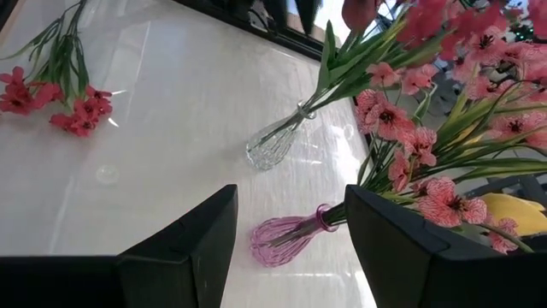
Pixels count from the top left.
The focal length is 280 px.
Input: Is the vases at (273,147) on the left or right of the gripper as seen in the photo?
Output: left
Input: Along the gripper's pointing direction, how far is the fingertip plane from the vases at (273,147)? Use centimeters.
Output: about 36.6 centimeters
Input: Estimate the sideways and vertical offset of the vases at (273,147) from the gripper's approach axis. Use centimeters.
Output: left 1.2 centimeters, down 10.6 centimeters
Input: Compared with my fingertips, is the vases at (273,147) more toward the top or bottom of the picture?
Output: top
